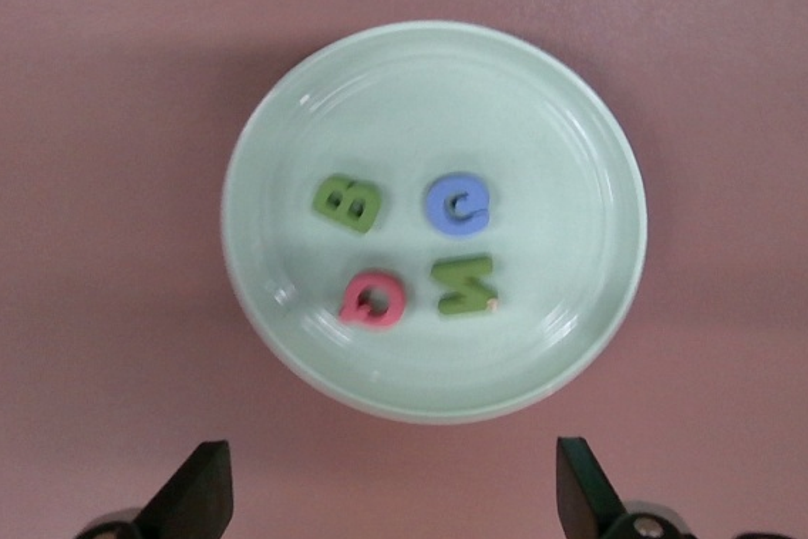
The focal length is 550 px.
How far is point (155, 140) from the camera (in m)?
0.28
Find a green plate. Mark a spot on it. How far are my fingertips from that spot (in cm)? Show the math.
Where the fingertips would meet: pixel (393, 447), depth ≈ 16.4 cm
Green plate: pixel (599, 159), depth ≈ 25.0 cm
Forward = object depth - fingertip depth = 25.0 - 16.4 = 8.6 cm
Right of the fingertips ≈ 8.8 cm
Down from the fingertips ≈ -9.9 cm
Total distance = sqrt(forward^2 + right^2 + down^2) = sqrt(8.6^2 + 8.8^2 + (-9.9)^2) = 15.8 cm
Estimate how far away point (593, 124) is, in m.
0.24
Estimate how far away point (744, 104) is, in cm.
24.8
